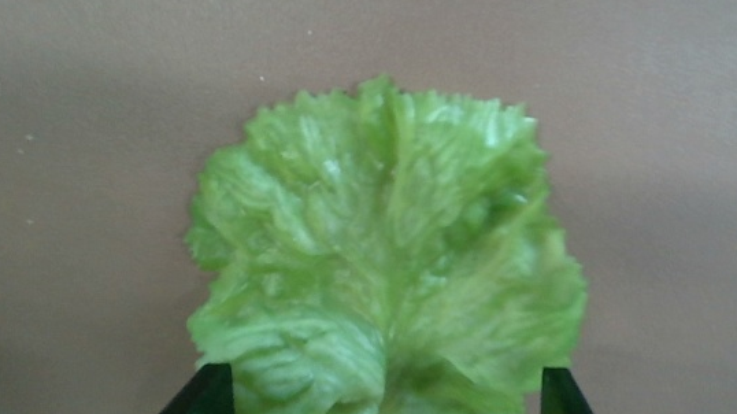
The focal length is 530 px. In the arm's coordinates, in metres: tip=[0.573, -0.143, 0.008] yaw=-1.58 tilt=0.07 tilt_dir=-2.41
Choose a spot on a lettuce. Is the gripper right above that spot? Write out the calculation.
Lettuce: pixel (382, 295)
Spot straight below the gripper: (391, 379)
Offset right in the picture ~ -0.002 m
Offset up in the picture ~ 0.027 m
Picture right, in the arm's axes = (cos(yaw), sin(yaw)) = (cos(-1.58), sin(-1.58)) = (-0.009, -1.000)
Picture up, in the arm's axes = (-sin(yaw), cos(yaw)) = (1.000, -0.009)
Move = offset right * picture right + offset up * picture up = -0.002 * (-0.009, -1.000) + 0.027 * (1.000, -0.009) = (0.027, 0.002) m
Goal = tip + move = (0.573, -0.143) + (0.027, 0.002) = (0.600, -0.141) m
Length of the move = sqrt(0.027**2 + 0.002**2) = 0.027 m
Lined up (within 0.02 m)? 0.027 >= 0.02, so no
